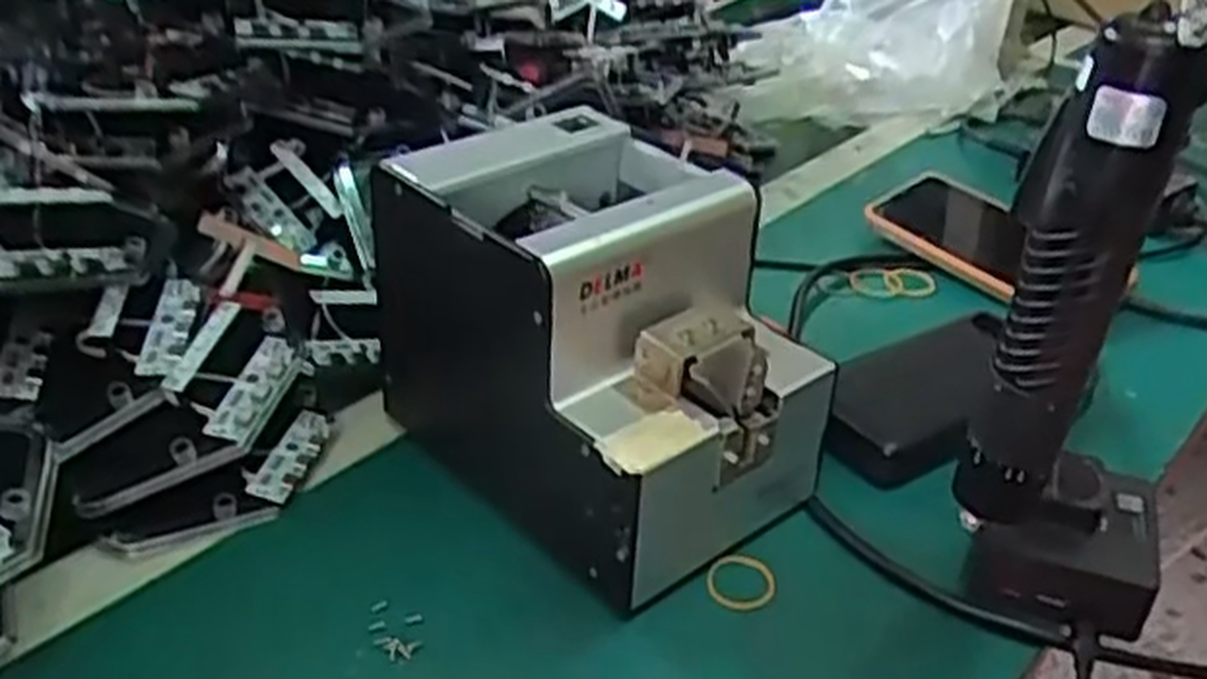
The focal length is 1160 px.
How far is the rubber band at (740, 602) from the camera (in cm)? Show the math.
Edges: (705, 583), (776, 583)
Actual size ≈ 3.1 cm
Size in pixels = 776 − 705 = 71 px
Depth = focal length × actual size ÷ size in pixels = 1160 × 3.1 ÷ 71 = 50.6 cm
